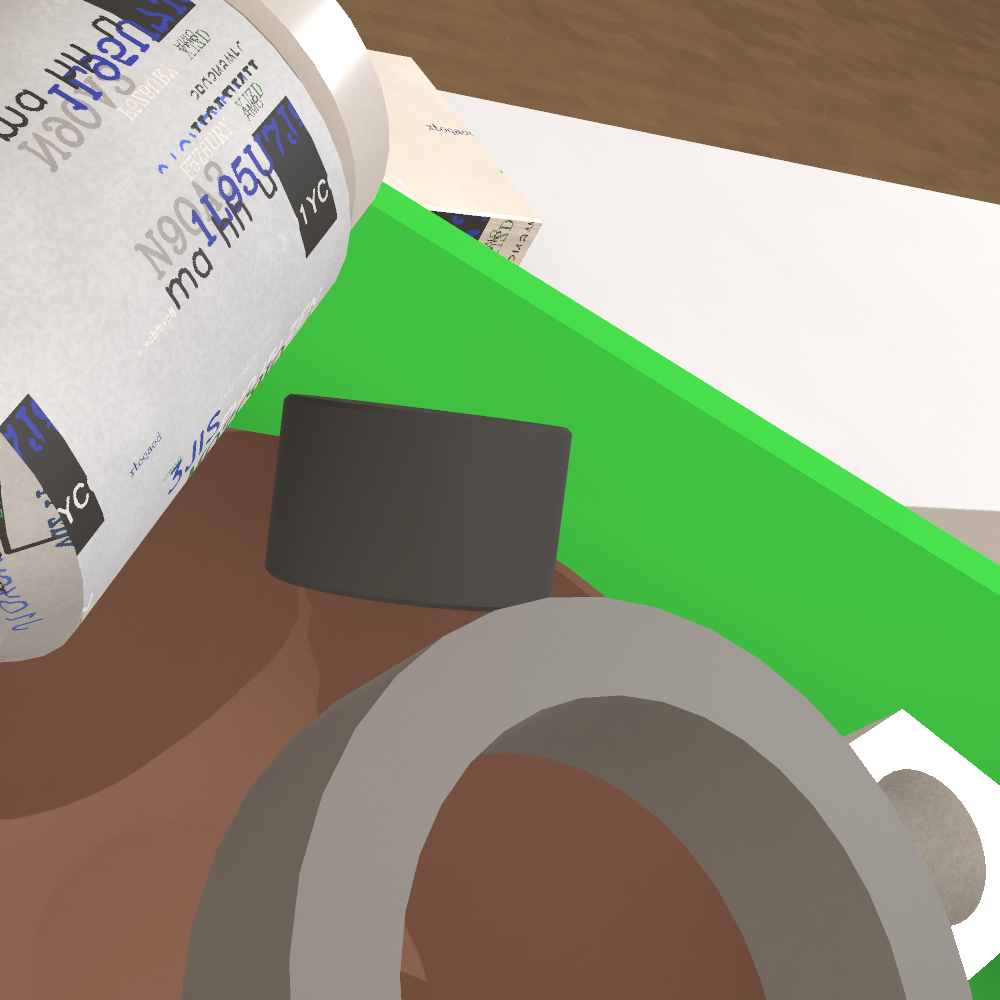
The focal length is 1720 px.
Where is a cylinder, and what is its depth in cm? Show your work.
Pixel: (416, 504)
Endpoints: (273, 489), (560, 524)
Size in pixels = sqrt((560 - 273)**2 + (524 - 489)**2) = 289 px
Real size ~ 4.7 cm
Depth = focal length * real size / size in pixels = 1720 * 4.7 / 289 = 28.0 cm
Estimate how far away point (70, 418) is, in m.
0.19
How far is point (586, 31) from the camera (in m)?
2.79
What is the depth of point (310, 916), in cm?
17.2
